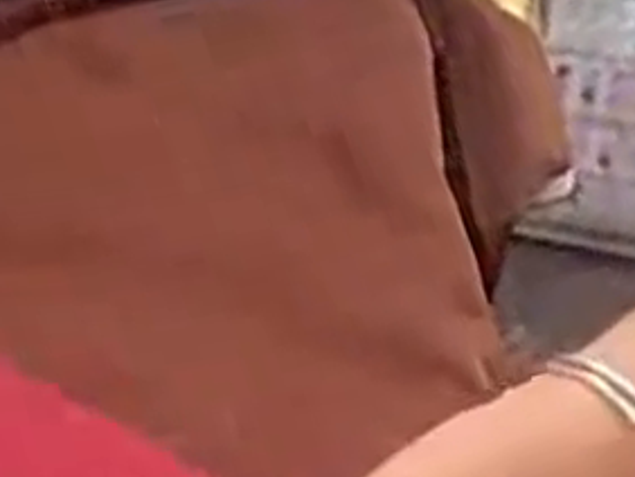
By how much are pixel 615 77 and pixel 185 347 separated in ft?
2.416

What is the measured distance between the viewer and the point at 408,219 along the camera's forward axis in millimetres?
500

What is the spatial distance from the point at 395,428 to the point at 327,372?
0.029 m

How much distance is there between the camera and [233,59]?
54.2 centimetres

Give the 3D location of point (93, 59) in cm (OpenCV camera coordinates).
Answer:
(-8.0, -6.3, 53.8)

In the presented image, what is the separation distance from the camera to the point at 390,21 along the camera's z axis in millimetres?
565

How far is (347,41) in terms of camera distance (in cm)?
55.4

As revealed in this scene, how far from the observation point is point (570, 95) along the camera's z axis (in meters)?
1.147

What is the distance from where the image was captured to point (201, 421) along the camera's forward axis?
1.384 ft

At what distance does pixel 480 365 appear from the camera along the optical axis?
18.40 inches

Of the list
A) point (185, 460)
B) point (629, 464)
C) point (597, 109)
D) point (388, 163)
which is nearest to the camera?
point (629, 464)

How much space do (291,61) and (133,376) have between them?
0.519 ft

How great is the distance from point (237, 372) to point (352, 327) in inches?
1.66

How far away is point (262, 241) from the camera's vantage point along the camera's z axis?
48.7 centimetres

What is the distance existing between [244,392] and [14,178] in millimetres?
113

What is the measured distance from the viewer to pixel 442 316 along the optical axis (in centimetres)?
47.6

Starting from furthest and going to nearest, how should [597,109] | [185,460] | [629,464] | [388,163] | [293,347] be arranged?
[597,109], [388,163], [293,347], [185,460], [629,464]

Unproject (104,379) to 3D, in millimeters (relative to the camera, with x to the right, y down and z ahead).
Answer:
(-61, 40, 430)

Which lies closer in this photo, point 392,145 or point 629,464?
point 629,464

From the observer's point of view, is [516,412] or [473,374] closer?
[516,412]

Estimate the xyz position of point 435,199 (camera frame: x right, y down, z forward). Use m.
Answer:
(0.039, -0.013, 0.508)

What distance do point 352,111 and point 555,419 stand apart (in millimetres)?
257
